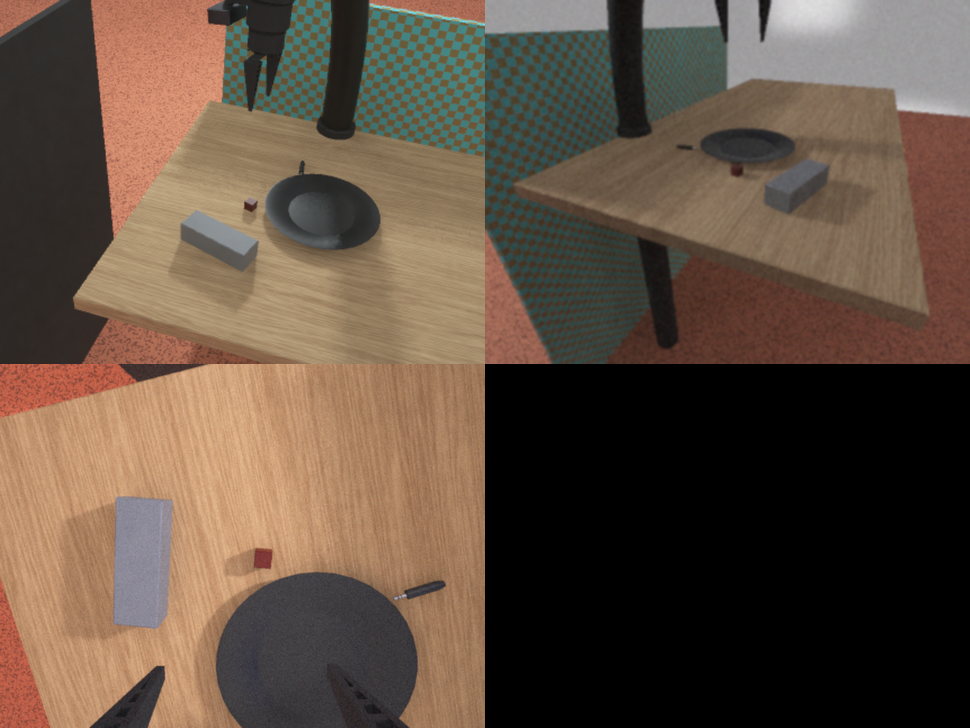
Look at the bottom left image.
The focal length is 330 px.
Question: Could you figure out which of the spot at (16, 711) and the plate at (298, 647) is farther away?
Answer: the spot at (16, 711)

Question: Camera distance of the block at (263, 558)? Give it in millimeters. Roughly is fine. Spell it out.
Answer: three hundred forty-two millimetres

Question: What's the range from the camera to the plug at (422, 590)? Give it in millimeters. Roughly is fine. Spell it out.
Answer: three hundred forty-seven millimetres

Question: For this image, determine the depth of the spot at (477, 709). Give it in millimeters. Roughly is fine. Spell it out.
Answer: three hundred seventy-six millimetres

